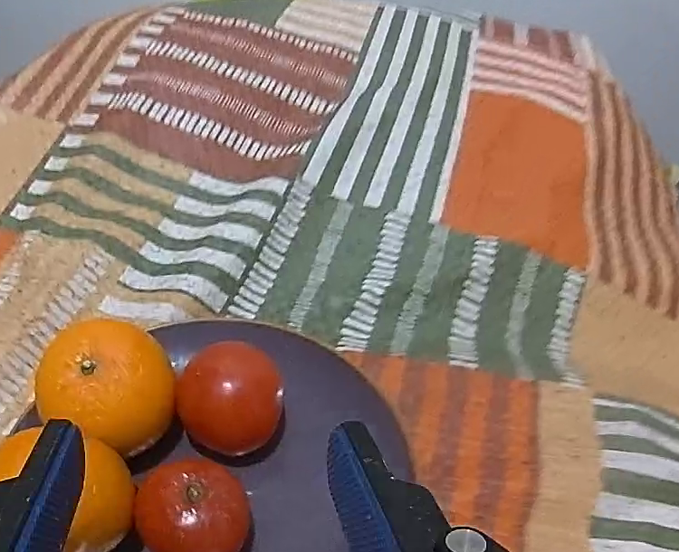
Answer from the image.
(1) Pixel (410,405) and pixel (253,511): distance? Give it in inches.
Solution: 3.8 inches
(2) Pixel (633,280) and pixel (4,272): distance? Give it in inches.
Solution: 17.3 inches
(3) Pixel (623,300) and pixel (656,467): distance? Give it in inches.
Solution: 5.9 inches
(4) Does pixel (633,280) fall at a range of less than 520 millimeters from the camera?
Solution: Yes
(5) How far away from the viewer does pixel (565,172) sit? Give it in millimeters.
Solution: 427 millimeters
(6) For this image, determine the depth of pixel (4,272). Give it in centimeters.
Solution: 31.7 centimeters
